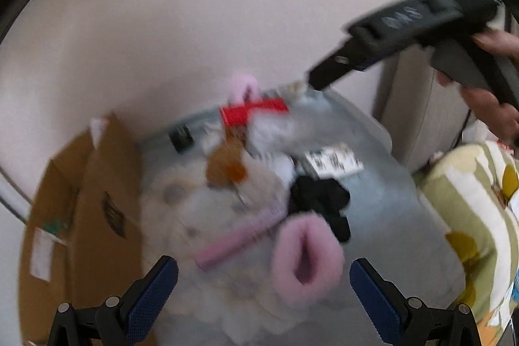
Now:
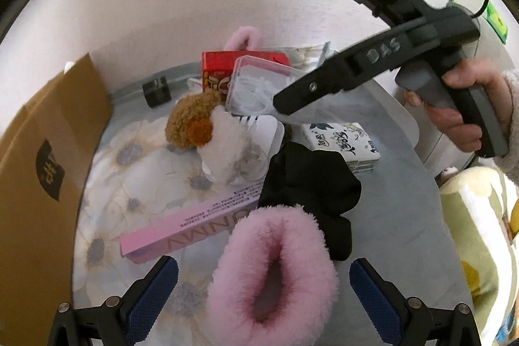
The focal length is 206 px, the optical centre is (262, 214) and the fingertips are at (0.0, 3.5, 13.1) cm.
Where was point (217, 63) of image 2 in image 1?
[234, 116]
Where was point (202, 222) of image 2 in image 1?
[251, 234]
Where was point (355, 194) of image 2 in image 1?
[347, 197]
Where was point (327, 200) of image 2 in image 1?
[329, 205]
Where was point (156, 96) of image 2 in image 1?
[181, 142]
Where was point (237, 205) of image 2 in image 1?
[273, 218]
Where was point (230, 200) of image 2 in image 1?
[268, 215]
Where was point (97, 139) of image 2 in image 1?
[137, 184]
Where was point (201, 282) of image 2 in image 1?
[256, 273]
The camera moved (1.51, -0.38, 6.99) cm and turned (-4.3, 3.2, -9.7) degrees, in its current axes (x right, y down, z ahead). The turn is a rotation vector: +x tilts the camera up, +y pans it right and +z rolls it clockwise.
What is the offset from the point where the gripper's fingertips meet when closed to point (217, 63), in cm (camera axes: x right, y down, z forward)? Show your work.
Same point in image 1: (234, 116)
Lens distortion: too large to triangulate
Depth by eye ≈ 15.6 cm
Right of the camera ≈ -4.4 cm
Down from the camera ≈ -14.6 cm
From the fingertips = (right, down, depth) − fingertips = (-4.4, -14.6, 15.6) − (0.0, 3.5, 13.1) = (-4.4, -18.1, 2.5) cm
Between the fingers? no
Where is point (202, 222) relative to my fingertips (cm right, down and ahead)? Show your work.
Same point in image 1: (251, 234)
Lens distortion: small
Without the rotation = (251, 234) rotated by (4.3, -3.2, 9.7) degrees = (238, 215)
Disparity in x = 238 − 202 = 36 px
Pixels from centre = 238 − 262 = -24 px
Depth = (focal length × move right − pixels from centre × move ahead) / disparity = (206 × 1.51 − (-24) × 6.99) / 36 = (311.06 − (-167.76)) / 36 = 478.82 / 36 = 13.3 cm
Right of the camera = (x − centre x) × depth / focal length = (202 − 262) × 13.3 / 206 = -3.9 cm
Down from the camera = (y − centre y) × depth / focal length = (222 − 214) × 13.3 / 206 = 0.5 cm
From the fingertips = (right, down, depth) − fingertips = (-3.9, 0.5, 13.3) − (0.0, 3.5, 13.1) = (-3.9, -3.0, 0.2) cm
Between the fingers? no
